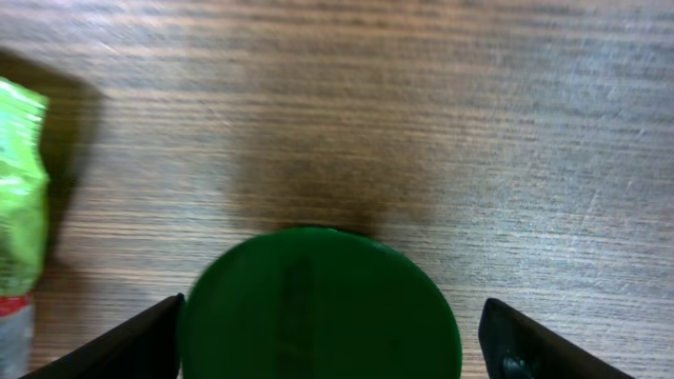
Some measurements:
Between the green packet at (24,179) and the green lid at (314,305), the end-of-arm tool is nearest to the green lid.
